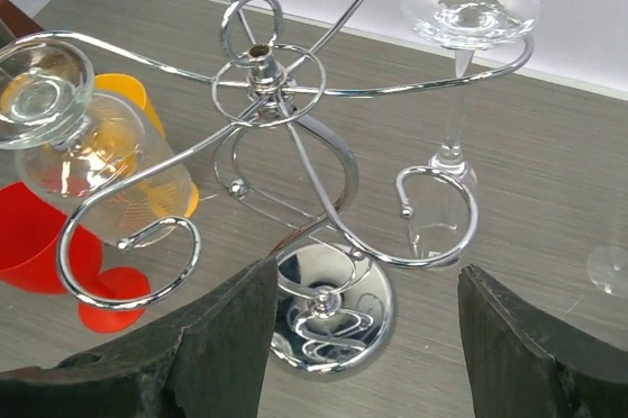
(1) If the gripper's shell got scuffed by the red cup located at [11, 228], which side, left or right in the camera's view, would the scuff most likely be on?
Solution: left
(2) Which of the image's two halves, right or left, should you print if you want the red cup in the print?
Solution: left
